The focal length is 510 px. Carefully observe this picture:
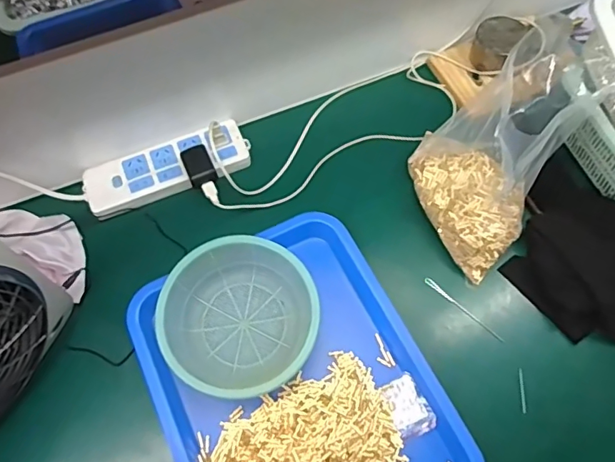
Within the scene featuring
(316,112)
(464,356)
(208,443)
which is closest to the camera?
(208,443)

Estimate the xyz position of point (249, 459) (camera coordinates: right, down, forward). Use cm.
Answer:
(-6.6, 25.9, 57.2)

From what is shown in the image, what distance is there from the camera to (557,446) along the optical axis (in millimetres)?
595

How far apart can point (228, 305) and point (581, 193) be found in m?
0.498

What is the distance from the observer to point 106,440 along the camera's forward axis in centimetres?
65.9

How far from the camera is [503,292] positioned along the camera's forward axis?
67.3 cm

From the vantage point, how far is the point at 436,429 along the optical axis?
0.588 m

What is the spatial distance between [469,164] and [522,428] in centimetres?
33.7

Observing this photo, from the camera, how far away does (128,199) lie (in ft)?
2.347

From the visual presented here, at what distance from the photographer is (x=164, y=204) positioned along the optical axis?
72.5 centimetres

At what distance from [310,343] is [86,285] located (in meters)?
0.329

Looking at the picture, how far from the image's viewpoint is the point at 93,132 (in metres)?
0.723

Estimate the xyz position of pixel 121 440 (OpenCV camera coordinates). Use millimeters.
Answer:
(-247, 279, 660)

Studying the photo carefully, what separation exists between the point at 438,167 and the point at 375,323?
23.1 centimetres

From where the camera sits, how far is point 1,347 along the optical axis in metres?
0.526

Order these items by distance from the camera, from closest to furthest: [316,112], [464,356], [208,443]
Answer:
[208,443] < [464,356] < [316,112]

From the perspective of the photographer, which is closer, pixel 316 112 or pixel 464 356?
pixel 464 356

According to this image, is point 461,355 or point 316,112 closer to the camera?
point 461,355

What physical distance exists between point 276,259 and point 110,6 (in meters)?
0.446

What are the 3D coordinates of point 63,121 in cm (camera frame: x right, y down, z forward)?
(-33.6, -15.1, 68.1)

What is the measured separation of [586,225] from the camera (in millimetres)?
683

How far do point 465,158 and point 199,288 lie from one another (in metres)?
0.403

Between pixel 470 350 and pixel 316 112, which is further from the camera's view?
pixel 316 112
